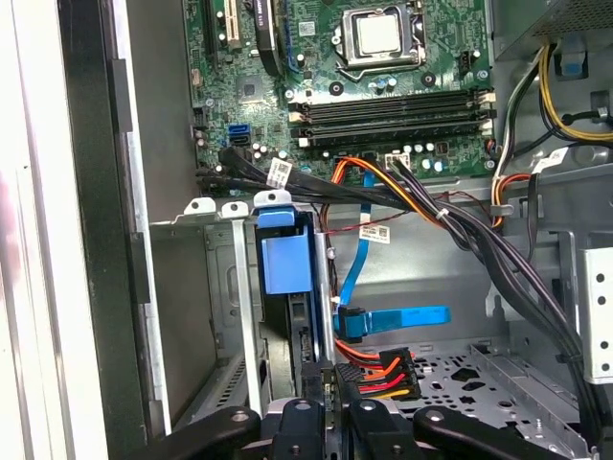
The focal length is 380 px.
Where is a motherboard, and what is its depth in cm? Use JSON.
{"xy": [309, 83], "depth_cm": 31.3}
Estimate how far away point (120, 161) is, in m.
0.16
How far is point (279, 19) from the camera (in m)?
0.25
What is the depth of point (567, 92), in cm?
31.3
